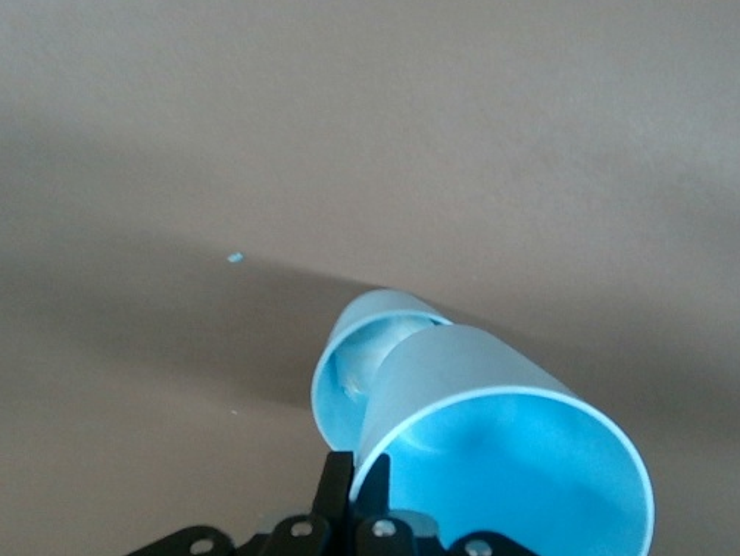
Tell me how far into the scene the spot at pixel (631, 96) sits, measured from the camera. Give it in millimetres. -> Its depth is about 297 millimetres.
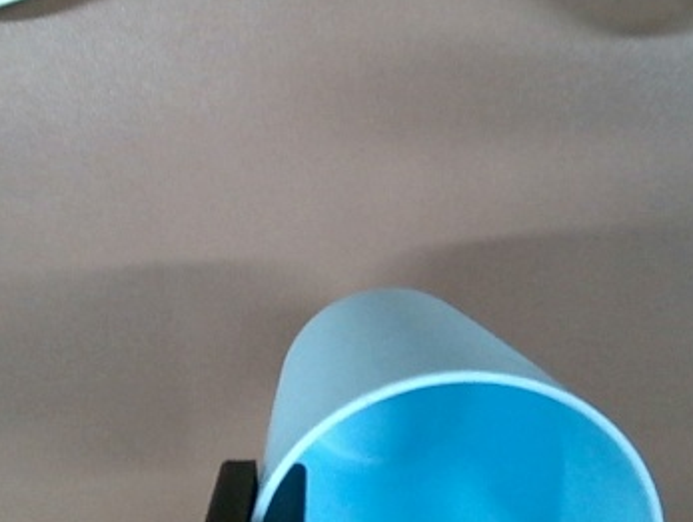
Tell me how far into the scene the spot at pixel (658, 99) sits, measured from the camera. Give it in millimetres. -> Its depth is about 269 millimetres.
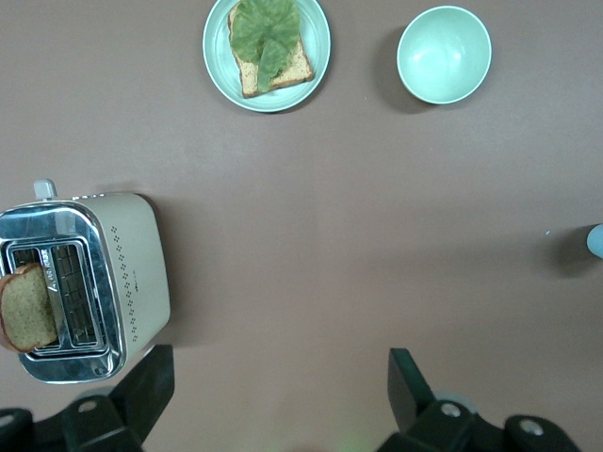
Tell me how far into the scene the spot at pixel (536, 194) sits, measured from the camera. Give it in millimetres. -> Its depth is about 602 millimetres.
